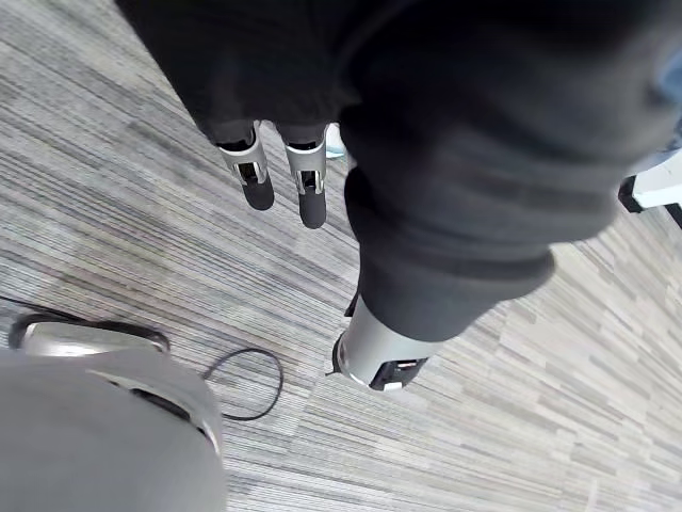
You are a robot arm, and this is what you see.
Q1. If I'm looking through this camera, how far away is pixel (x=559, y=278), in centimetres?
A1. about 100.2 centimetres

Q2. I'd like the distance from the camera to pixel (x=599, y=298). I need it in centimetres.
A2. about 110.3 centimetres

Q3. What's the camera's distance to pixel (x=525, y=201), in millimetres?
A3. about 62 millimetres

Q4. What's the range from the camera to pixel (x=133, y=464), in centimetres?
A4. about 14.4 centimetres

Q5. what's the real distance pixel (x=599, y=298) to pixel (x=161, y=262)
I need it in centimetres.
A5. about 129.8 centimetres

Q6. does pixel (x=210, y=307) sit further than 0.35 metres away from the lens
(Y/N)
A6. Y

